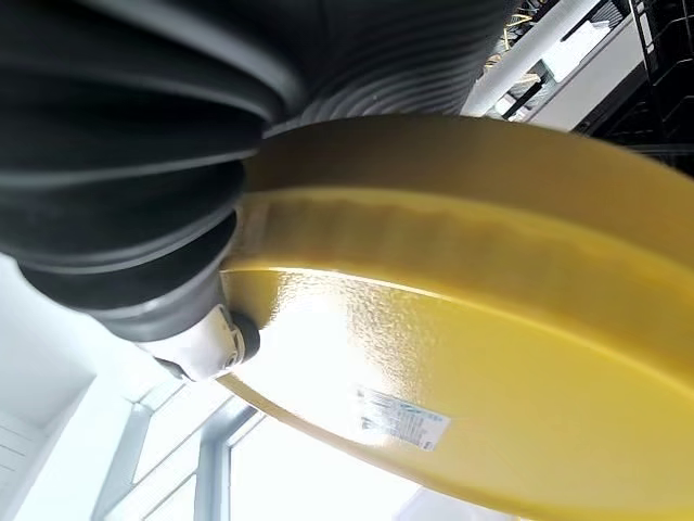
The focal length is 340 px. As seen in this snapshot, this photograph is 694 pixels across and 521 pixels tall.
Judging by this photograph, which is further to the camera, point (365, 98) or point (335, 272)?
point (365, 98)

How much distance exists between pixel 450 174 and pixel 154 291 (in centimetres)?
5.8

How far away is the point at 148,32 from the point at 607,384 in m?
0.118

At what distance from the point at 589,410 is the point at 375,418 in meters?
0.095

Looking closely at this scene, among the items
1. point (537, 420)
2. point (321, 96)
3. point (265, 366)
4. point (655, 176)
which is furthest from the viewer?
point (265, 366)

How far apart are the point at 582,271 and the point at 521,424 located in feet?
0.302

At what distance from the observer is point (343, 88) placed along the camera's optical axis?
3.24 inches

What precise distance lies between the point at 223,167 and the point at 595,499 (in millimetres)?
200

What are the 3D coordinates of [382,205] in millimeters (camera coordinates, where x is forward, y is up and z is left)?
(65, 14, -10)

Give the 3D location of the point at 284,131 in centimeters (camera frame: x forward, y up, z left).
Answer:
(8.5, 3.6, 1.1)

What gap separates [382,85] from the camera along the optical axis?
0.088 meters

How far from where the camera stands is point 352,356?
0.127 metres

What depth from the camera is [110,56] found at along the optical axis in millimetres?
39

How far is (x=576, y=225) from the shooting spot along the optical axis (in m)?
0.055

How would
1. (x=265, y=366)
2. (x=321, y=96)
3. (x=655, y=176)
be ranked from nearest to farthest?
1. (x=655, y=176)
2. (x=321, y=96)
3. (x=265, y=366)

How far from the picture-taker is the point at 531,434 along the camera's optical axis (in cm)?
12.5

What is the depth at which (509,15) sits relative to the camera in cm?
8.6

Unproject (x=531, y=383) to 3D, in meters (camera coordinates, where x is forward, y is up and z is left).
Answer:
(0.100, -0.031, -0.059)

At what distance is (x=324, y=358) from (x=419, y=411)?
1.92 inches

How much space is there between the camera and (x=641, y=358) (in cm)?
4.9

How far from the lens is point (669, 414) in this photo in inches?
3.50

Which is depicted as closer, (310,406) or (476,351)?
(476,351)

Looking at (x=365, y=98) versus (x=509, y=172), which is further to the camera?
(x=365, y=98)
